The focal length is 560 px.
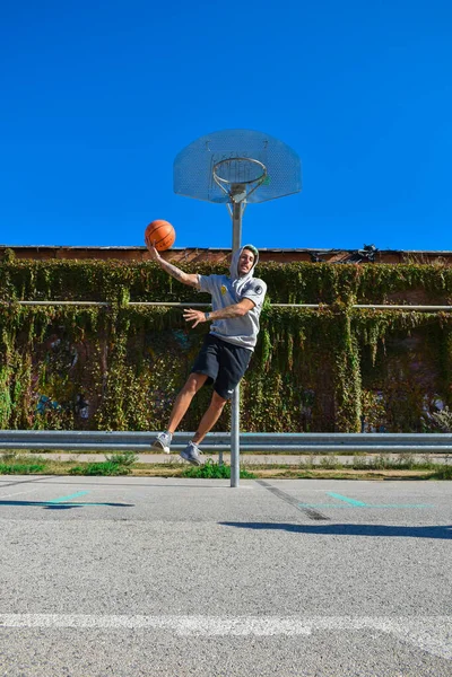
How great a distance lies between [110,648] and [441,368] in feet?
53.3

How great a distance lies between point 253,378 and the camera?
15992mm

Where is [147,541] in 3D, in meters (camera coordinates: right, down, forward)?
(-0.41, 1.06, 2.94)

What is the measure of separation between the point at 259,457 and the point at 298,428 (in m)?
2.87

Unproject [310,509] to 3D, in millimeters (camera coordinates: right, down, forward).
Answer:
(638, 1298, 4281)

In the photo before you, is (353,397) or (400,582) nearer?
(400,582)

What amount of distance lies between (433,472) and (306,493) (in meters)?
4.23

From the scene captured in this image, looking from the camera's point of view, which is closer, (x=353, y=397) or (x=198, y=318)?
(x=198, y=318)

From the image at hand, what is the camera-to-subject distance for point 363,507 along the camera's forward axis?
4.44 m

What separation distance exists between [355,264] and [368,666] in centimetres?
1626

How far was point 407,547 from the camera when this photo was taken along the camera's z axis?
113 inches

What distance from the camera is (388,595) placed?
2.06 m

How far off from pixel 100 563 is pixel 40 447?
6957 millimetres

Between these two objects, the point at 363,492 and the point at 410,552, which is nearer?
the point at 410,552

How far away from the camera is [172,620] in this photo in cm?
176

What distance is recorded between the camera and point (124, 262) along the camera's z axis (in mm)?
16891

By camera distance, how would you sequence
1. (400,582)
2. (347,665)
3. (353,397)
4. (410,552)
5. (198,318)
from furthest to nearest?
(353,397), (198,318), (410,552), (400,582), (347,665)

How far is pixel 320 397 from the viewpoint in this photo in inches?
632

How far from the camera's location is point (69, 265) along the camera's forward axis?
16734 millimetres

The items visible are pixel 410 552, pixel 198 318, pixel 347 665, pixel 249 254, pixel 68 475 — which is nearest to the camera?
pixel 347 665

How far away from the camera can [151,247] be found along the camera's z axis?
5.36m

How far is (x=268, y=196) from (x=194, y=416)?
9272 millimetres

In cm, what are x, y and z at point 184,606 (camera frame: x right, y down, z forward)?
(-14, 90, 190)
